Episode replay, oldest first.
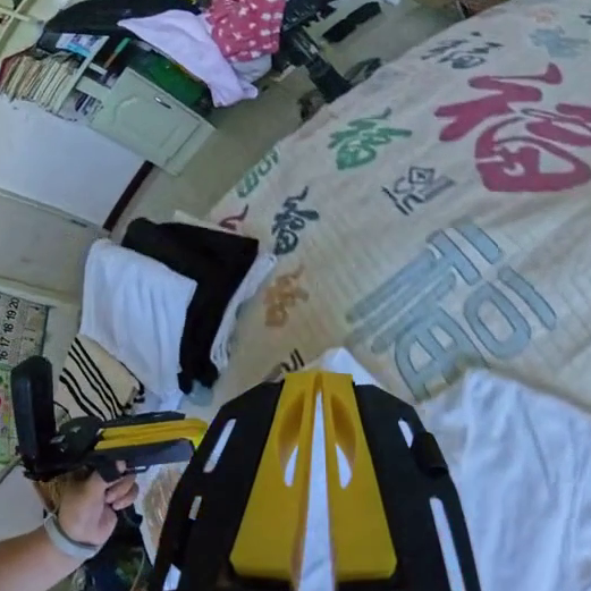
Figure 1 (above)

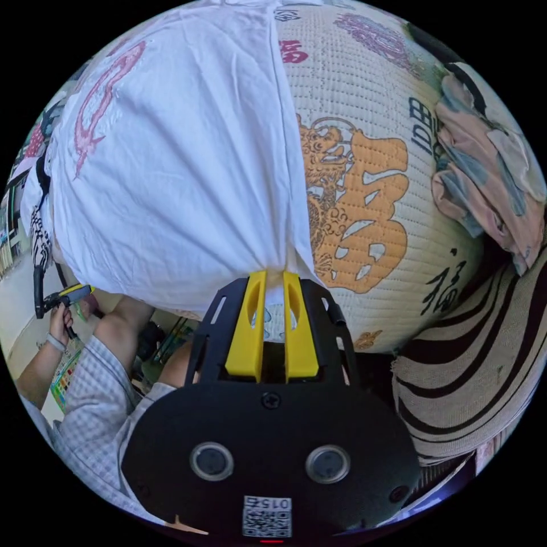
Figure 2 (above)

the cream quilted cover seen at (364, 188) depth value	10.2cm.
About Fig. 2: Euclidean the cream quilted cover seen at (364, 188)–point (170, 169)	16.9cm.
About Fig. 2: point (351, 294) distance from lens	14.8cm.
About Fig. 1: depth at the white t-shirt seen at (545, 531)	12.4cm.
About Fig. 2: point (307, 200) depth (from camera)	11.4cm.
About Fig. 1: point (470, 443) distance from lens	18.0cm.
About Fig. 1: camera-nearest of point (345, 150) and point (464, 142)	Point (464, 142).
